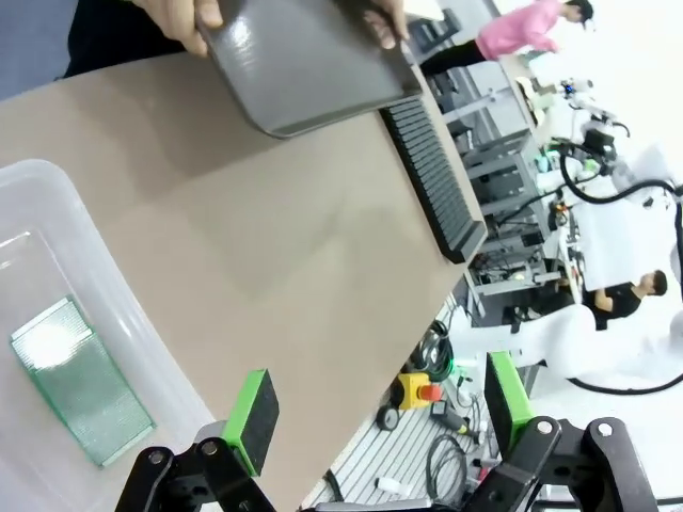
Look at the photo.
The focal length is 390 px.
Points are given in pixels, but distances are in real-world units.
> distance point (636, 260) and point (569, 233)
about 62.8 centimetres
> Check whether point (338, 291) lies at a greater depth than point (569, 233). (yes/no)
no
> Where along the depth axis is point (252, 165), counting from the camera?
about 50.2 centimetres
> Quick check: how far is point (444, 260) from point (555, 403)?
about 311.2 centimetres
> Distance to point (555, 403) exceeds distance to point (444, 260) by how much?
about 220.9 centimetres
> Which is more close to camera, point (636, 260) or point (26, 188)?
point (26, 188)
